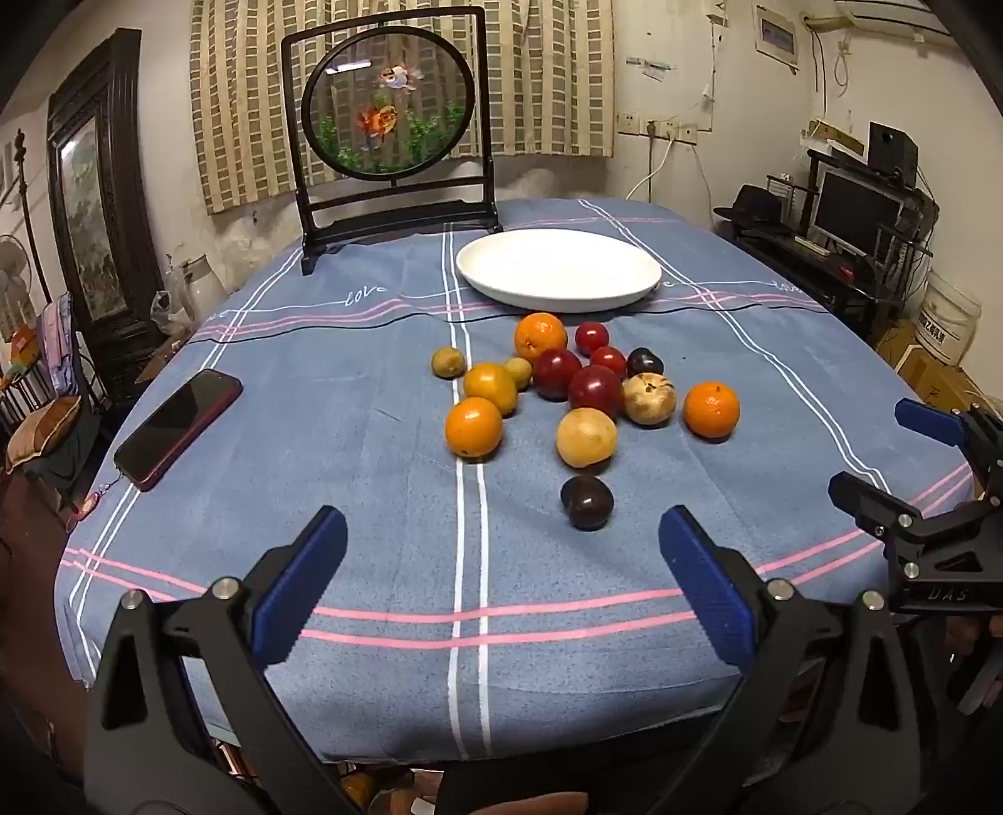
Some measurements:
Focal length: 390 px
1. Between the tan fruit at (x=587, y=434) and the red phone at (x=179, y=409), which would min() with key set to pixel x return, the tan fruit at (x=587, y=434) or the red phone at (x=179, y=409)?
the red phone
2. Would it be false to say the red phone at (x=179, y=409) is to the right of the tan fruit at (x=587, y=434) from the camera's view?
yes
